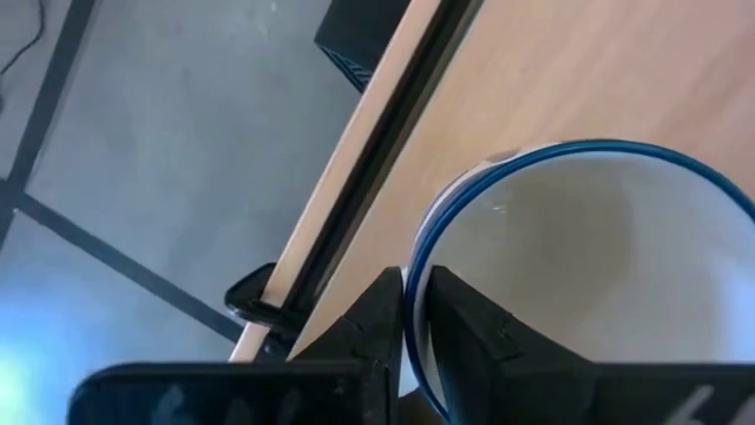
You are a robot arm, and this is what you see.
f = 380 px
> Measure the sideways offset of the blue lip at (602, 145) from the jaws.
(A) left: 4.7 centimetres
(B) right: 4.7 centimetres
B
